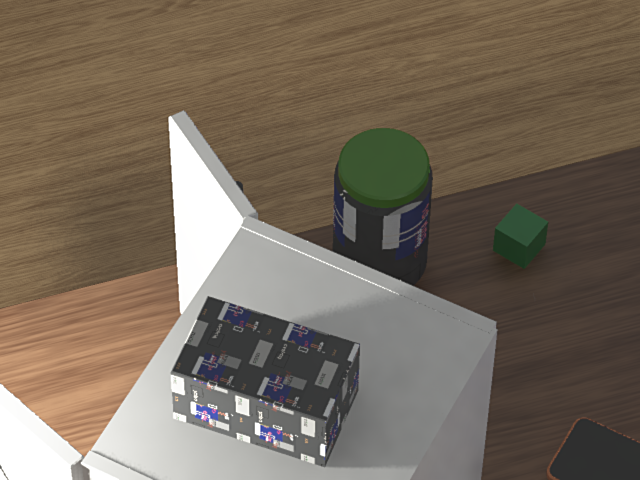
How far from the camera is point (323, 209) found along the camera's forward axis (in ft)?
11.899

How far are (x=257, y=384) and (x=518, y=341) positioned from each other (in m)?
0.490

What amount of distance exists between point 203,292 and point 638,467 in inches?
17.79

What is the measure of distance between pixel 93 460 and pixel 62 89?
1816 millimetres

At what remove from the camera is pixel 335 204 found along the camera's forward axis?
7.679 ft

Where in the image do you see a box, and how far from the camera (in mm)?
[265,381], 1942 mm

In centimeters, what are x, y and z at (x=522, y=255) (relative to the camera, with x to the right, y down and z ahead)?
(18.0, 1.4, 241.0)

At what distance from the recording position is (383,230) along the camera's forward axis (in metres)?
2.318

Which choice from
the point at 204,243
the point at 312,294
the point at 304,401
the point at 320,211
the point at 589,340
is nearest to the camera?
the point at 304,401

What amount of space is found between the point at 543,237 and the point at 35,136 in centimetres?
140.8

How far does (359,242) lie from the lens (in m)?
2.340

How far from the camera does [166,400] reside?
6.587 ft

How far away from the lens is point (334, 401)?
6.343 feet

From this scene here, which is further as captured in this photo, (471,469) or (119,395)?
(119,395)

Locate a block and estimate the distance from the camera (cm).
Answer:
[520, 236], 240.3 cm

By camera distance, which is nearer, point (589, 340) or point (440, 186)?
point (589, 340)

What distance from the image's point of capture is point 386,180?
2298 mm

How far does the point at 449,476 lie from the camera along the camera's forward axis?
2.099 m

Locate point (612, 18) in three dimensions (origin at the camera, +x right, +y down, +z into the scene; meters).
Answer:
(0.413, -0.313, 3.828)
